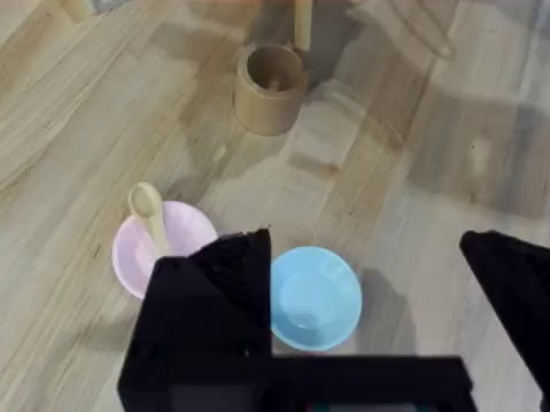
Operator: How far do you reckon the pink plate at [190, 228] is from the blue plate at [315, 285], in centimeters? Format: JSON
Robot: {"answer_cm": 11}
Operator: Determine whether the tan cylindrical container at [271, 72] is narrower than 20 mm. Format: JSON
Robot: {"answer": false}
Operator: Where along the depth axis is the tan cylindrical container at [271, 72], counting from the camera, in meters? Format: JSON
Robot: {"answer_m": 0.36}
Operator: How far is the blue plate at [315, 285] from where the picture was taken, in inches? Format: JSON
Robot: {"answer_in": 13}
